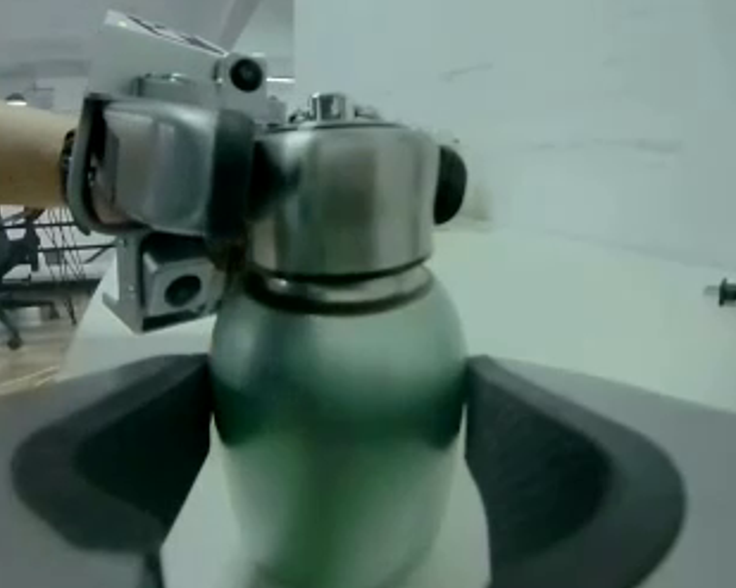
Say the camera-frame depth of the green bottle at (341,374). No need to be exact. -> Approx. 8 cm
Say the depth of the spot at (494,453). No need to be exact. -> Approx. 9 cm
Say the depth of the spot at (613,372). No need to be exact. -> Approx. 22 cm
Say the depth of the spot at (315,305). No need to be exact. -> Approx. 8 cm
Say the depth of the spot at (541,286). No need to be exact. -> Approx. 35 cm
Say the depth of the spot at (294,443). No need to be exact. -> Approx. 8 cm
